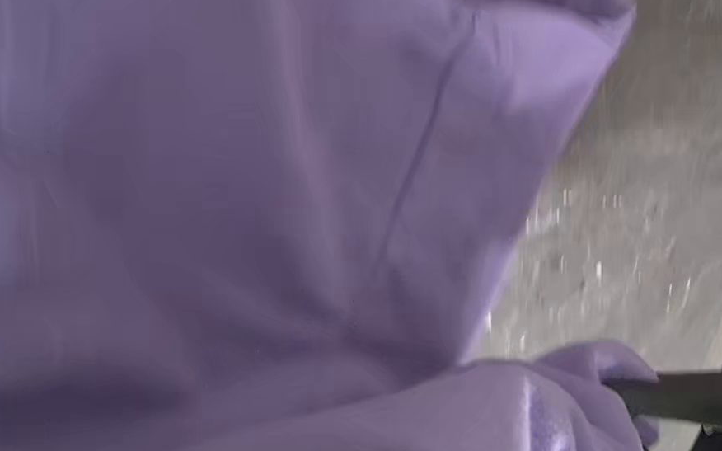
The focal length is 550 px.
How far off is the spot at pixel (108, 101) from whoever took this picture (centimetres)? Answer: ~13.1 centimetres
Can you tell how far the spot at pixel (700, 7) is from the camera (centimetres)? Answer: ~29.6 centimetres
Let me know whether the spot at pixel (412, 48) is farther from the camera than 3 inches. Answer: Yes
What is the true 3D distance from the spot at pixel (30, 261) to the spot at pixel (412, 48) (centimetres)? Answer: ~11.1 centimetres
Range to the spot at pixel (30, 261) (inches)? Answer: ~5.3 inches
